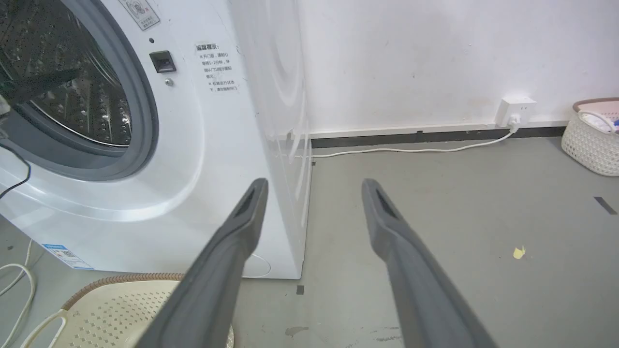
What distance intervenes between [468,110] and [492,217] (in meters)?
0.378

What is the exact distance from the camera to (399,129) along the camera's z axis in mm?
838

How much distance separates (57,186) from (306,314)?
530 millimetres

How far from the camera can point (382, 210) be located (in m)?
0.090

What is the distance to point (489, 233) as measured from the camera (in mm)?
576

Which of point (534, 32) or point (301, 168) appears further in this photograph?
point (534, 32)

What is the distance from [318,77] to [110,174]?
1.980 ft

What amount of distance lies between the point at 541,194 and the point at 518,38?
450 mm

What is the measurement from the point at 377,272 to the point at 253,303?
28.6 cm

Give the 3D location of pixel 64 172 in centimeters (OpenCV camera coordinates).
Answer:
(-40.9, 0.5, 38.2)

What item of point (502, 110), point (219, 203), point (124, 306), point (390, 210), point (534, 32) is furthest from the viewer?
point (502, 110)

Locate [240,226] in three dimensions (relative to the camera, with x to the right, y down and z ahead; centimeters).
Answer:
(-2.3, 2.0, 8.2)

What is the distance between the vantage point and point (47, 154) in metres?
0.377

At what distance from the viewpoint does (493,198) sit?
652mm

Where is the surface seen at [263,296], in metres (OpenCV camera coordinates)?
(-0.099, 0.283, 0.522)

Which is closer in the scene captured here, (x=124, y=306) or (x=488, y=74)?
(x=124, y=306)

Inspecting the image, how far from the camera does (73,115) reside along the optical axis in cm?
44.9

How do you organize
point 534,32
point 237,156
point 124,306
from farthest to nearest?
1. point 534,32
2. point 124,306
3. point 237,156

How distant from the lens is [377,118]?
0.828 m

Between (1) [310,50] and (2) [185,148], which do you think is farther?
(1) [310,50]

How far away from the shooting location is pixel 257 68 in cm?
26.2

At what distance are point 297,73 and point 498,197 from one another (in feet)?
2.149

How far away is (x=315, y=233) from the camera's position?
2.082 ft
